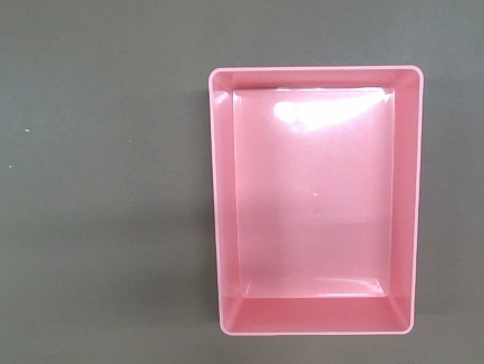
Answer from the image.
the pink bin at (407, 202) width (real) = 24.5 centimetres.
the pink bin at (407, 202) depth (from camera) = 53.9 centimetres.
